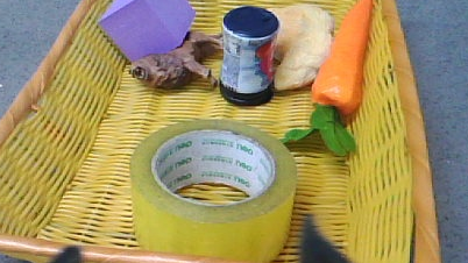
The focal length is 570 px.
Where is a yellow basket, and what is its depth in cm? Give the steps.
Position in the image: (44, 186)
Edges: (3, 118), (423, 128)
Size in the image = sqrt((423 - 3)^2 + (128 - 118)^2) = 420 px
True size: about 29.3 cm
Depth = focal length * true size / size in the image = 570 * 29.3 / 420 = 39.8 cm
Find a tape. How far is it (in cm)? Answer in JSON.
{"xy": [195, 151], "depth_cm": 41.9}
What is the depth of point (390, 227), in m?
0.342
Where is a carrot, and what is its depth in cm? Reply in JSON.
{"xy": [338, 86], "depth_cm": 46.8}
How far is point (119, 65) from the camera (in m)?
0.570
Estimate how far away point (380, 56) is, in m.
0.477
